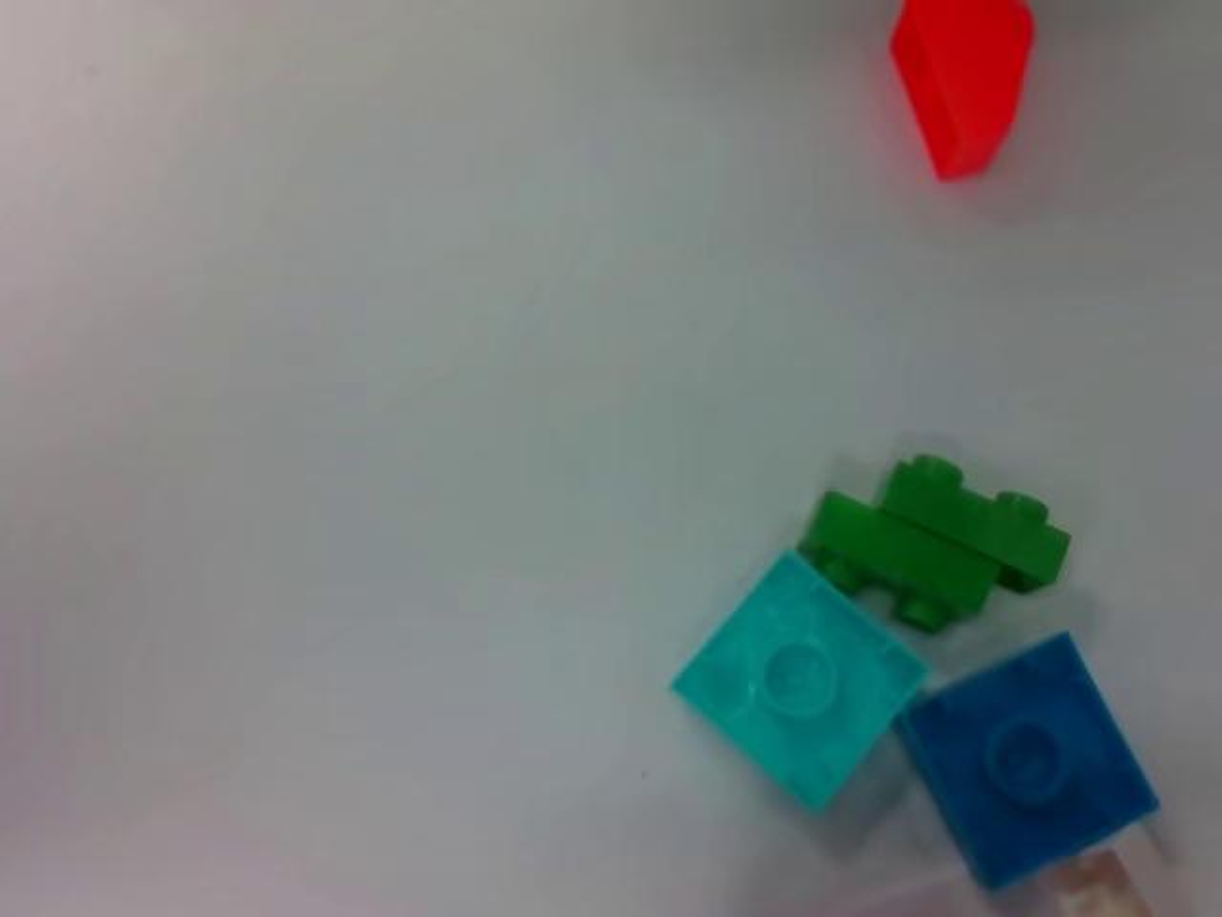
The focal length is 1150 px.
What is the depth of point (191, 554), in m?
0.21
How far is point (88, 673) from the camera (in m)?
0.20
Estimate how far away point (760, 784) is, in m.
0.20
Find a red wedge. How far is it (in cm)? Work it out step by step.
Position in the image: (961, 77)
Edge pixels: (905, 90), (1022, 90)
Size in pixels = 1022 - 905 = 117 px
Real size ≈ 2.2 cm
Distance = focal length * real size / size in pixels = 1150 * 2.2 / 117 = 21.6 cm
